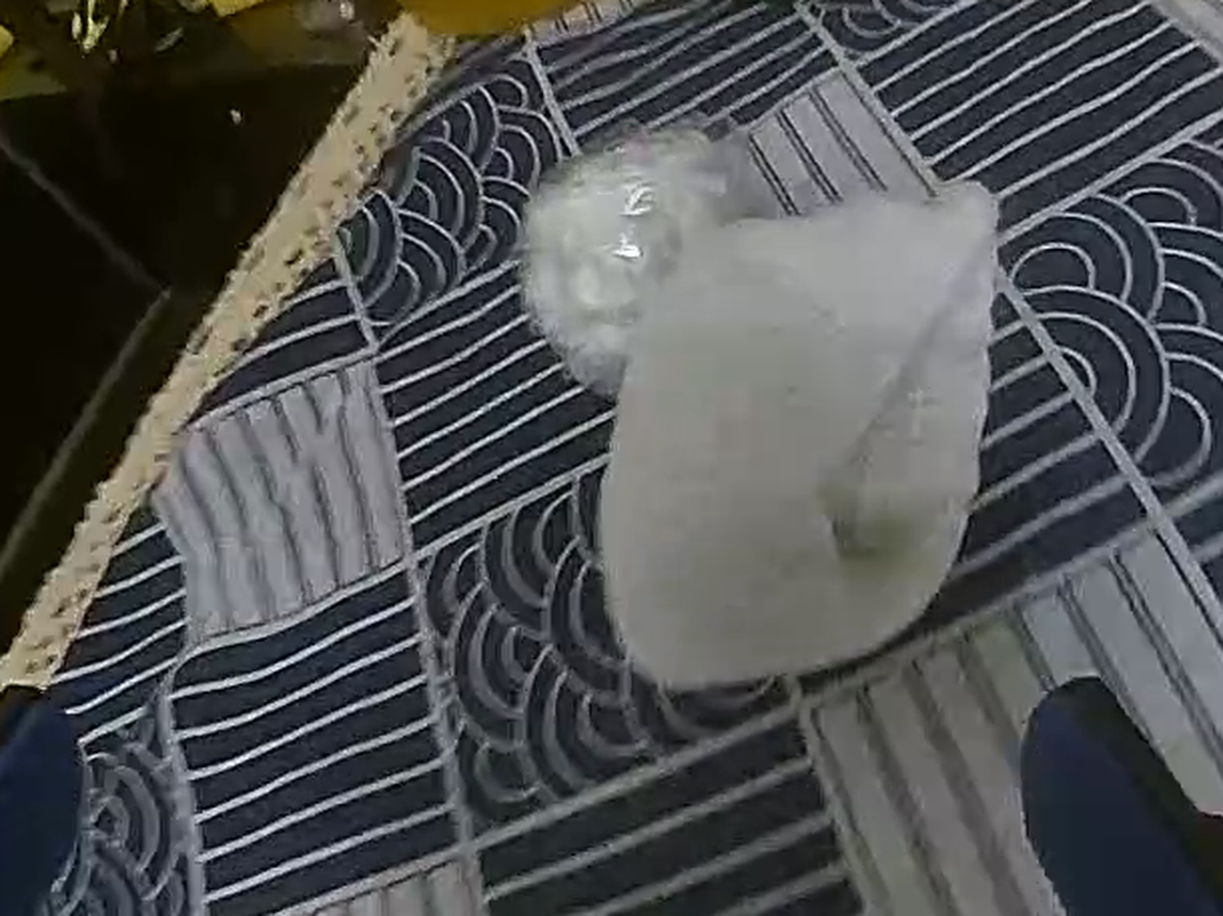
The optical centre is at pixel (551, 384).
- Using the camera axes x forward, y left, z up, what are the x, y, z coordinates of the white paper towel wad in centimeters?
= (19.3, -4.2, -0.3)
